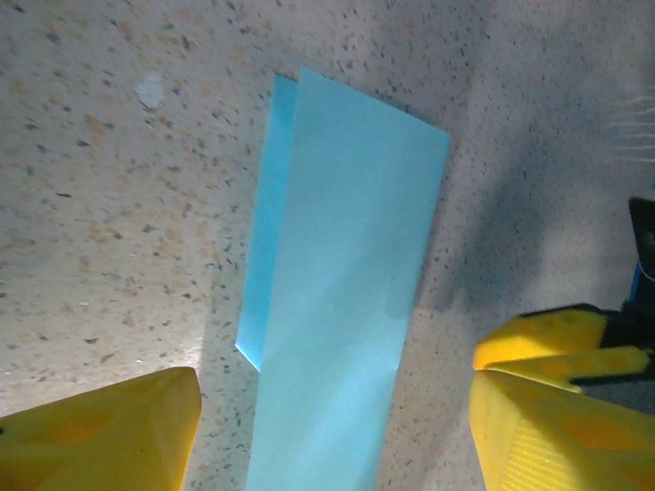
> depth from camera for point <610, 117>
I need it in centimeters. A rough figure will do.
Approx. 38 centimeters.
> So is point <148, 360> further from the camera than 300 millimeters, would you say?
No.
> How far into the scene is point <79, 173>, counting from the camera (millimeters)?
Approx. 110 millimeters.
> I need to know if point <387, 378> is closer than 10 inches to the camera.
Yes.
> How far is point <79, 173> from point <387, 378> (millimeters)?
Approx. 173 millimeters.
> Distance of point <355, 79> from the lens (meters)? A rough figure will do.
Approx. 0.17 meters.
